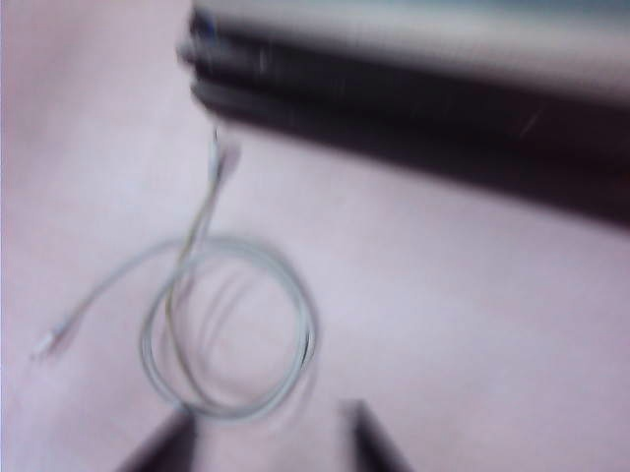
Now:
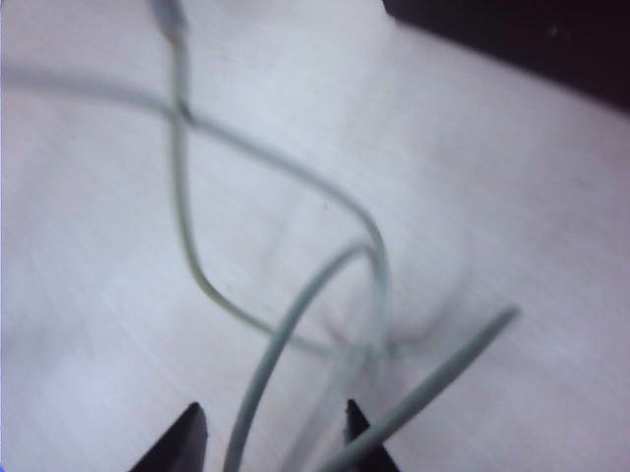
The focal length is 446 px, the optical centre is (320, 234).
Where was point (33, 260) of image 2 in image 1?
out of view
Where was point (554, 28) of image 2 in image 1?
[295, 113]
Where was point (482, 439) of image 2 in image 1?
[308, 379]
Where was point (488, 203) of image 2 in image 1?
[290, 224]
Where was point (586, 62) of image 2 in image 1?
[320, 130]
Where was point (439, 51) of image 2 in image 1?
[247, 133]
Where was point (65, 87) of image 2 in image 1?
out of view
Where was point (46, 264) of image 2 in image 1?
out of view
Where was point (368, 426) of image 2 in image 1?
on the gripper
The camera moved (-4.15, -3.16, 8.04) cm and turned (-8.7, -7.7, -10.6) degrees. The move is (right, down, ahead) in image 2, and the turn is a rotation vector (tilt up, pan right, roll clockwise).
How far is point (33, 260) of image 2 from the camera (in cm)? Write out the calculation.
Match in image 1: out of view, so can't triangulate
Estimated depth ≈ 28.1 cm
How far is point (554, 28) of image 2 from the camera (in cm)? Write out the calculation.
Match in image 1: (295, 113)
Lens distortion: small
Corrected for the turn = (295, 113) rotated by (8.7, 7.7, 10.6) degrees = (386, 39)
Shift in x = 386 - 554 = -168 px
Pixels from centre = 386 - 320 = 66 px
Depth = (focal length * move right - pixels from centre * move ahead) / shift = (446 * (-4.15) - 66 * 8.04) / (-168) = (-1850.9 - 530.64) / (-168) = -2381.54 / (-168) = 14.2 cm
